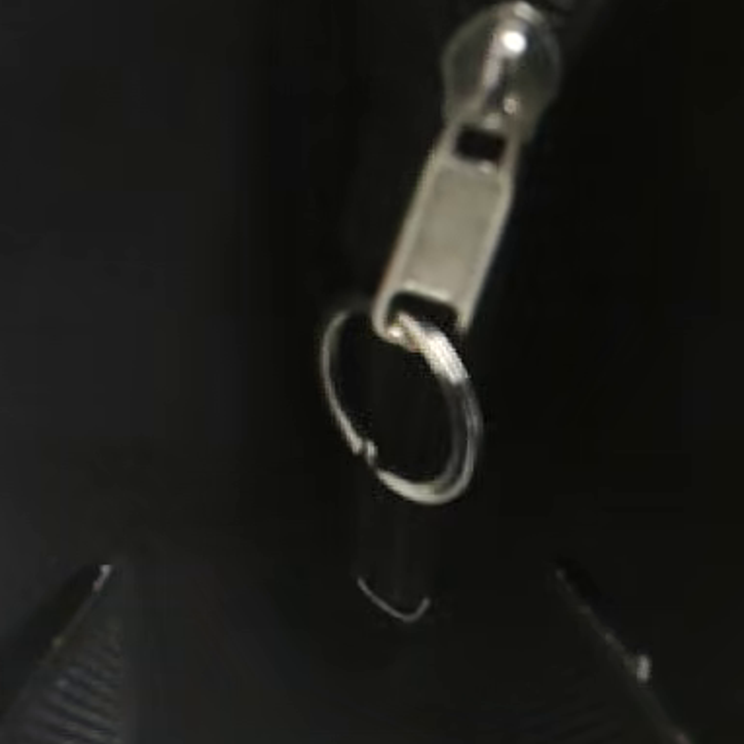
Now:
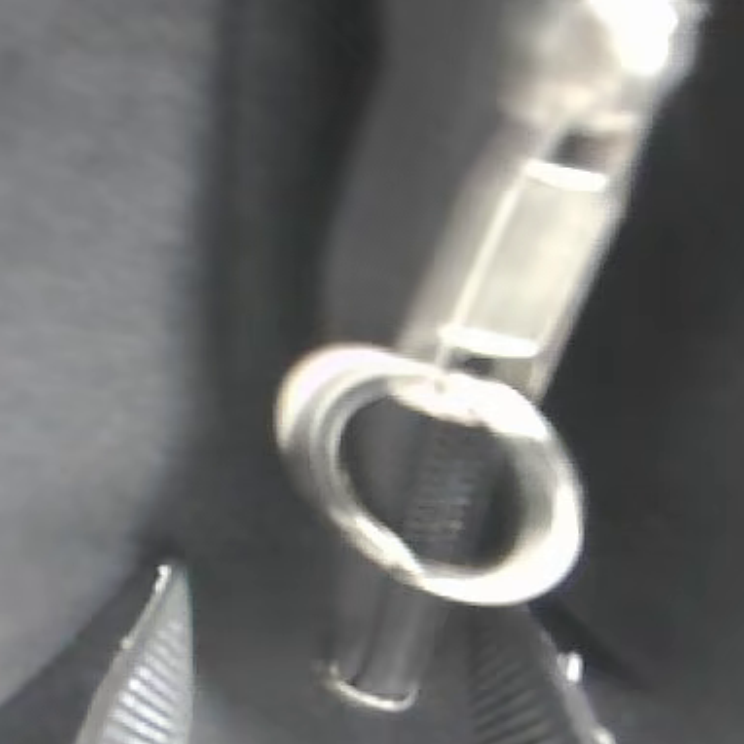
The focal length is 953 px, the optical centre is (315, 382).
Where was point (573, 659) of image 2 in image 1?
on the gripper
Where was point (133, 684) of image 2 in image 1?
on the gripper
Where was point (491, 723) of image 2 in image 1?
on the gripper
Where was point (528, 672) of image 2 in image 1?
on the gripper
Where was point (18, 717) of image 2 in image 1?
on the gripper
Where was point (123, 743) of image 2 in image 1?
on the gripper
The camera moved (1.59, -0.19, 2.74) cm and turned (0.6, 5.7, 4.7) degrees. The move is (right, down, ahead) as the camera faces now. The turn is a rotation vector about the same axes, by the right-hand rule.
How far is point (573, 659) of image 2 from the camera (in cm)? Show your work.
In image 1: it moves with the camera, so can't triangulate
Estimated depth ≈ 9.3 cm
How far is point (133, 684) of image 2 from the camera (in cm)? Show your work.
In image 1: it moves with the camera, so can't triangulate
Estimated depth ≈ 9.2 cm
